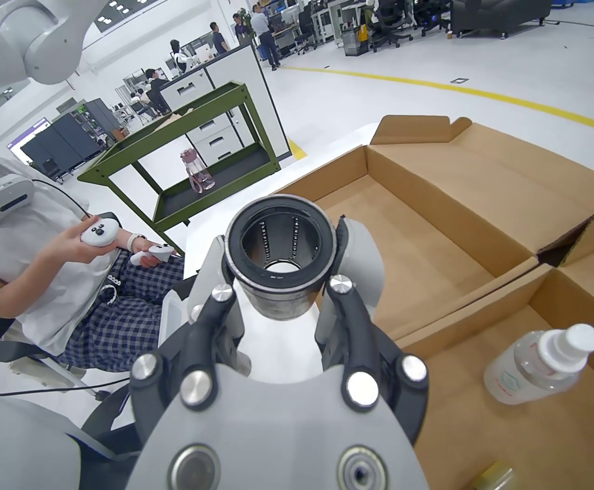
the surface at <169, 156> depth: 3.355 metres
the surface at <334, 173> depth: 0.438 metres
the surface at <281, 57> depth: 5.421 metres
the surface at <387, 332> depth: 0.260 metres
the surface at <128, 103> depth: 5.063 metres
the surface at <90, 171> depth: 0.806 metres
